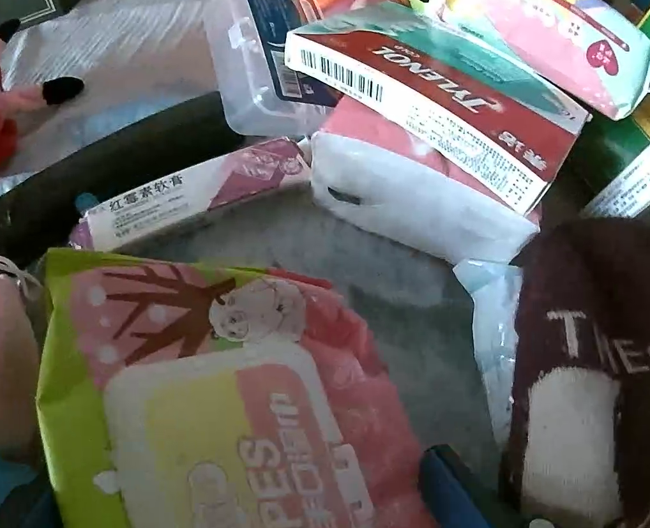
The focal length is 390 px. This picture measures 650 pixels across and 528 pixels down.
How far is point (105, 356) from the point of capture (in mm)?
84

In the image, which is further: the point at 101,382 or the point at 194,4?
the point at 194,4

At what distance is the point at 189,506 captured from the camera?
70 millimetres

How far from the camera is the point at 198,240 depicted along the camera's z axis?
0.528ft

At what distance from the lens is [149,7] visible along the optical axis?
299mm

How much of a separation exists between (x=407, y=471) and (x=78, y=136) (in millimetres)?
239

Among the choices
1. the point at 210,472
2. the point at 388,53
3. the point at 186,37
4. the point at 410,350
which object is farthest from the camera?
the point at 186,37

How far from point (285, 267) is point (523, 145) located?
0.102 m

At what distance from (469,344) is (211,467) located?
11.3 cm

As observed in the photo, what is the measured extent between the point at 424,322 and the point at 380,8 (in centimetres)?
14.0

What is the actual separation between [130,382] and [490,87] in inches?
5.76

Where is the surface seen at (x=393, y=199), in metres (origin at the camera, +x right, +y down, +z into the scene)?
(0.026, -0.025, 0.148)

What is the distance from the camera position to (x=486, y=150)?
110mm

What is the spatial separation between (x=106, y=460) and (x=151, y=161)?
5.18 inches

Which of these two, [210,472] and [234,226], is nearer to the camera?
[210,472]

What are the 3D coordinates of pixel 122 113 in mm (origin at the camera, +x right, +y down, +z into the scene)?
(-116, -97, 205)

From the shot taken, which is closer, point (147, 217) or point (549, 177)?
point (549, 177)

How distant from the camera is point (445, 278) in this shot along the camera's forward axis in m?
0.165

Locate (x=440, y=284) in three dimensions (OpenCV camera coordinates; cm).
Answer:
(4.9, 0.7, 16.3)

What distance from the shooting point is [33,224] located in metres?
0.138

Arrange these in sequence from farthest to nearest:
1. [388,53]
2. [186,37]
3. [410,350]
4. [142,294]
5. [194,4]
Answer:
[194,4], [186,37], [410,350], [388,53], [142,294]

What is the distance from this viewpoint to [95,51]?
25.4 centimetres

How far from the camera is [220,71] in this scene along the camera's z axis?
0.163m
